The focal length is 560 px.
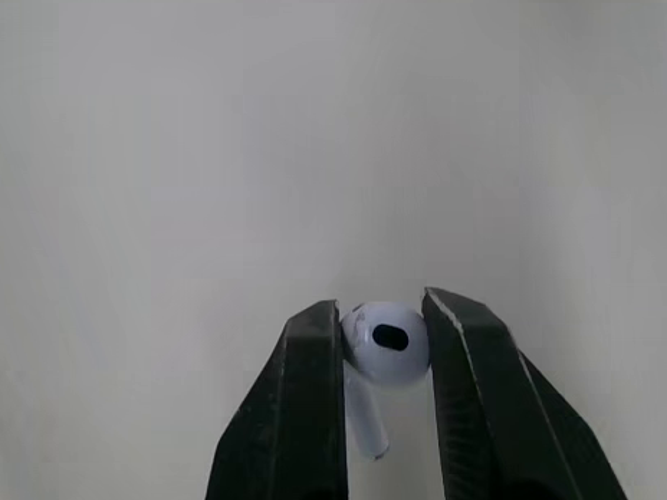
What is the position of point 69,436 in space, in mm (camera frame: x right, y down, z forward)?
(-69, 48, 145)

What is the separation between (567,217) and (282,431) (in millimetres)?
105

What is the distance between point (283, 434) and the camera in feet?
0.217

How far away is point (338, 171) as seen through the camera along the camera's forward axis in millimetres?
141

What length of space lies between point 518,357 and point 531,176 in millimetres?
81

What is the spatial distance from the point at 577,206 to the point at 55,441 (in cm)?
14.8

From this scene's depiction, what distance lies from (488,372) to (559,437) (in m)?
0.011

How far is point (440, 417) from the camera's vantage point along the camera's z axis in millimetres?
84

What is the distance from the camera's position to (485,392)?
0.222 ft

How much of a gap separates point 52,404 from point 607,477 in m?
0.133

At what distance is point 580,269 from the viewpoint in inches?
5.63

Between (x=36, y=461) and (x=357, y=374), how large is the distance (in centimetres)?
10.1

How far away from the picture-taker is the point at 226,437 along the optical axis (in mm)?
68

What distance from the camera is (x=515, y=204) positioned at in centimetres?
14.2

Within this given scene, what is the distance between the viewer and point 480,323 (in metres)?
0.079

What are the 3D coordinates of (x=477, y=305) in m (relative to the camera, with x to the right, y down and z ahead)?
(0.023, 0.009, 0.089)

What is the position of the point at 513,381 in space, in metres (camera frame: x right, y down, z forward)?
(0.022, 0.016, 0.069)

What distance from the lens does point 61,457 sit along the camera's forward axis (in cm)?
14.5
